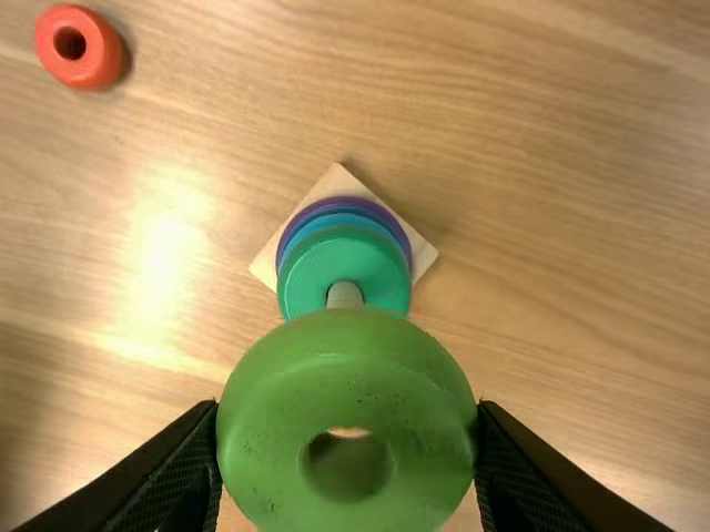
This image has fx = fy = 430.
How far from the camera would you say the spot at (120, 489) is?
around 5.8 centimeters
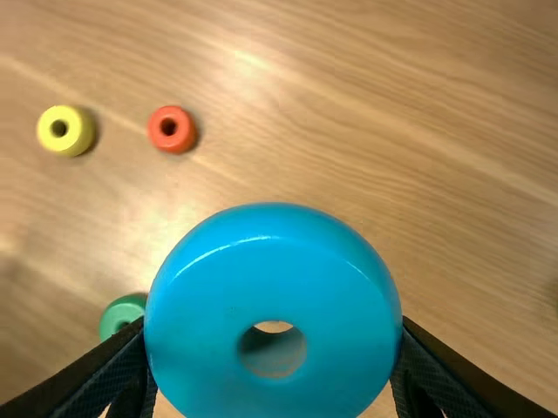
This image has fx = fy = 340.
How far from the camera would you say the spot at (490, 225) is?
around 30.3 centimeters
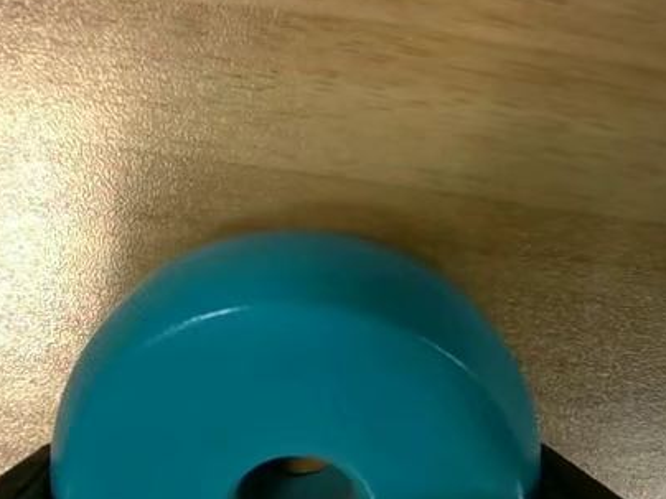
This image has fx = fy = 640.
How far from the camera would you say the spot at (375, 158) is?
around 8.2 centimeters
